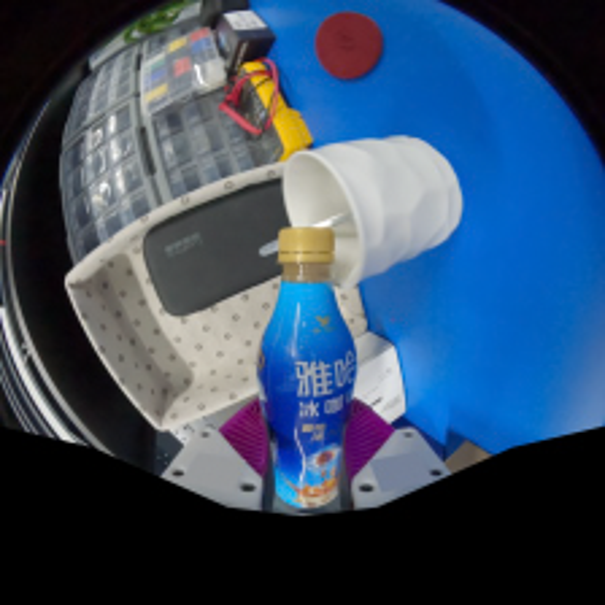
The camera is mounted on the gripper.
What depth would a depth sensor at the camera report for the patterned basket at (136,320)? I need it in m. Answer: 0.279 metres
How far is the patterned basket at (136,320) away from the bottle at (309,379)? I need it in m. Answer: 0.307 metres
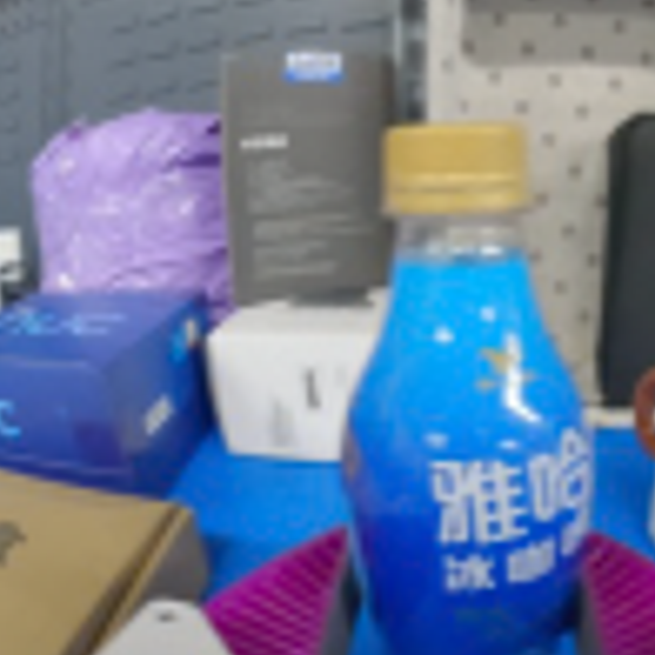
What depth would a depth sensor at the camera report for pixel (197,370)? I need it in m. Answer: 0.445 metres
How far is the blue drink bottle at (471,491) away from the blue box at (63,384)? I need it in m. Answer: 0.287 metres
